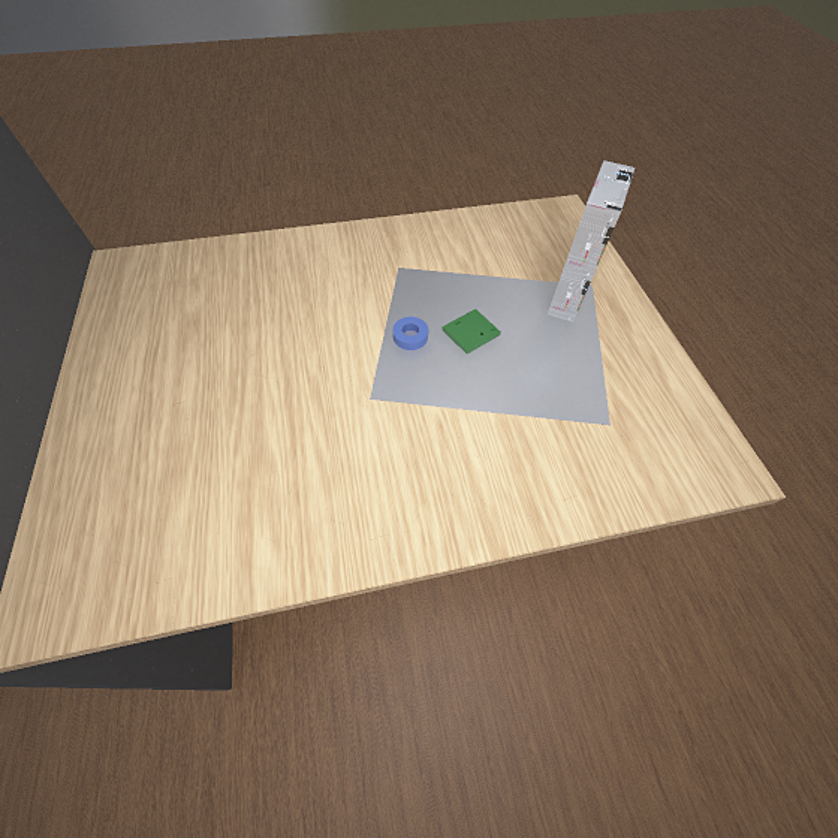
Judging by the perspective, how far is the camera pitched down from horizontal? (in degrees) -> 58°.
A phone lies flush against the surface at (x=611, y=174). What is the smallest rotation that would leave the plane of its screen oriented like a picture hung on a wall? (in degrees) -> 90°.
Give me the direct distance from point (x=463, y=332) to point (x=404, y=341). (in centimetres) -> 11.5 centimeters.
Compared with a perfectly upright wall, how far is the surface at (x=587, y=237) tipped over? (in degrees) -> 0°.
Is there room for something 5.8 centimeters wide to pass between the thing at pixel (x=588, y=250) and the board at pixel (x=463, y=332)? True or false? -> True.
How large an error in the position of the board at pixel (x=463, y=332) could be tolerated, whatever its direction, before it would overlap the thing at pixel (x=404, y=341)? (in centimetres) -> 3.0 centimeters.
